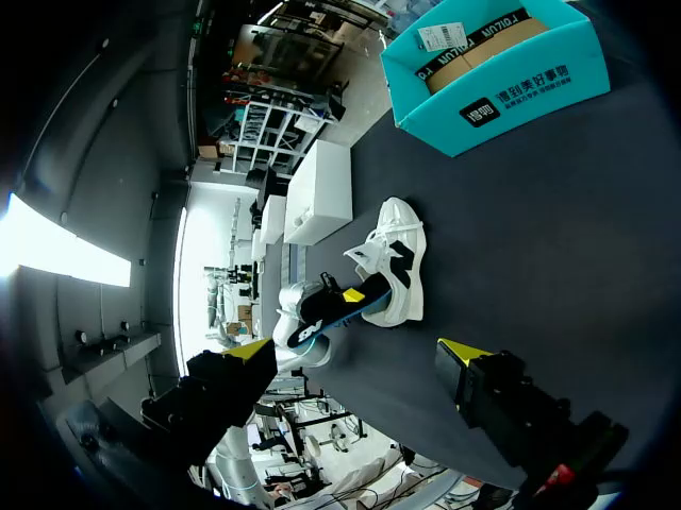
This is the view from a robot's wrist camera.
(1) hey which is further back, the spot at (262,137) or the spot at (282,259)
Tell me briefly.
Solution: the spot at (262,137)
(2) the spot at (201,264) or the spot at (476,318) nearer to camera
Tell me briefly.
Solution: The spot at (476,318) is closer.
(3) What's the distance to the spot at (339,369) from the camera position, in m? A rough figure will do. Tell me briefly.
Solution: About 0.8 metres.
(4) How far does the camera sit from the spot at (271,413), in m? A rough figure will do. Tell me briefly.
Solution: 1.8 metres or so.
